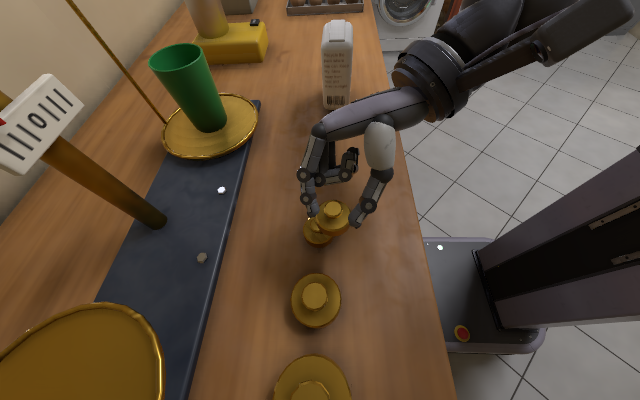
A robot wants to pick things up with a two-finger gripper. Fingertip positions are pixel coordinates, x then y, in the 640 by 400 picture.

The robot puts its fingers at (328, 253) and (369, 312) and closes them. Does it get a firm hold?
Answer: No

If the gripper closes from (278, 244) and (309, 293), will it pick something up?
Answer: No

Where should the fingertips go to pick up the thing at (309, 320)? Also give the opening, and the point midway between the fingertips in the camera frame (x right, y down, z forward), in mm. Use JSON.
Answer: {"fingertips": [[278, 297], [356, 305]], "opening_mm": 89, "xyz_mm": [-4, 116, 265]}

